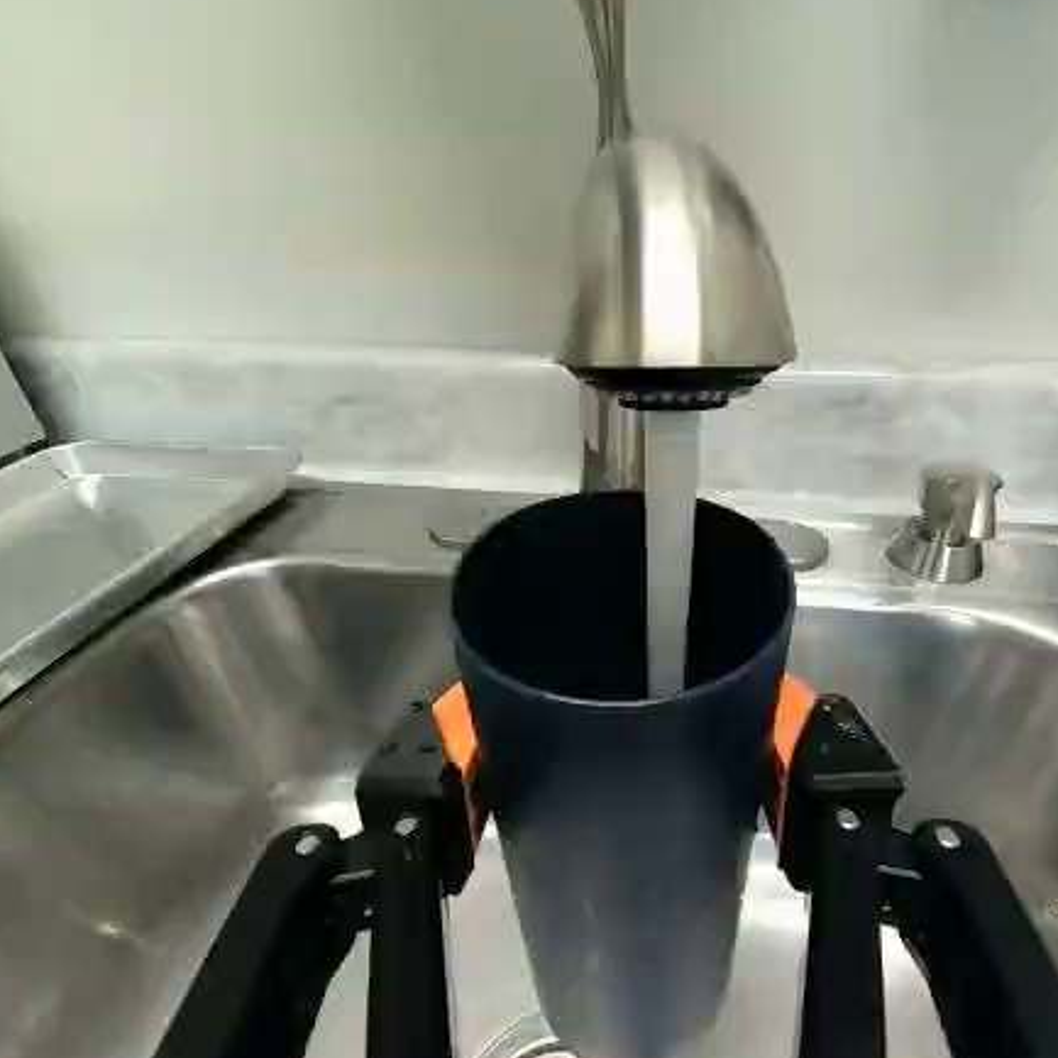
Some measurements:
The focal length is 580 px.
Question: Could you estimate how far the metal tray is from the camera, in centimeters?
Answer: 36.3

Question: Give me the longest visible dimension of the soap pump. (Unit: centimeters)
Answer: 7.0

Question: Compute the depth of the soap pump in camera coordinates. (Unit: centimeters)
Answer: 33.3

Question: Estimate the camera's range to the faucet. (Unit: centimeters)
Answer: 11.6

